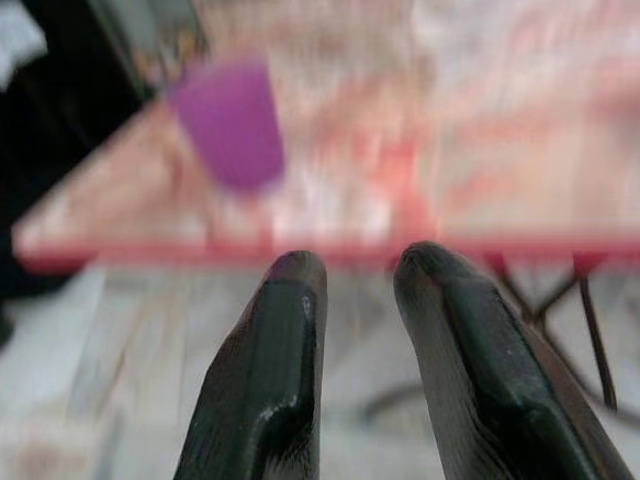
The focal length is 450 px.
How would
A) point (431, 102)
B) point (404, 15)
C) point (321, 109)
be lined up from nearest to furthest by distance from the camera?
1. point (431, 102)
2. point (321, 109)
3. point (404, 15)

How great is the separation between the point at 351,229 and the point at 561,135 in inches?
6.49

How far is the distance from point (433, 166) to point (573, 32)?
0.853 feet

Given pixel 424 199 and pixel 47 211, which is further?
pixel 47 211

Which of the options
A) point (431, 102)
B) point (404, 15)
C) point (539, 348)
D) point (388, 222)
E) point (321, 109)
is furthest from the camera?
point (404, 15)

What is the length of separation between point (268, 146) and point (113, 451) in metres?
0.98

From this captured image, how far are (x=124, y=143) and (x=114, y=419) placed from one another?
0.85m

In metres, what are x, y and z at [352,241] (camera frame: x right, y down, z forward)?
(0.021, 0.001, 0.276)

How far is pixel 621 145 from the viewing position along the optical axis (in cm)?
28.0

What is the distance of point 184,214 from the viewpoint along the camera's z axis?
13.83 inches

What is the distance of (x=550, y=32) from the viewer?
0.44m

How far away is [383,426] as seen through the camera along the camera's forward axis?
2.984 ft

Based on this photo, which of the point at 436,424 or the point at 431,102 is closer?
the point at 436,424

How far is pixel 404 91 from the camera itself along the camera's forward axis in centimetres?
41.9

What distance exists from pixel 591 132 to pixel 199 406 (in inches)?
12.93

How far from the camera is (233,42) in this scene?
72.7 cm

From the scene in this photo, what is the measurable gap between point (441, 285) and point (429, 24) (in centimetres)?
56.8

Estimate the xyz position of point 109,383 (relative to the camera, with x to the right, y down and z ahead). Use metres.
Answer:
(-0.559, 0.382, 1.185)

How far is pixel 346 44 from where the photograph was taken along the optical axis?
0.57 metres

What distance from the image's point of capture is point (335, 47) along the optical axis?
0.57 m

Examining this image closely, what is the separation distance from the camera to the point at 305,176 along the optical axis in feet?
1.14

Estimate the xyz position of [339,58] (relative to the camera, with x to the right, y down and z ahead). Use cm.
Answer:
(2.4, -22.2, 53.4)

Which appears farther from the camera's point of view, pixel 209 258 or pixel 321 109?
pixel 321 109
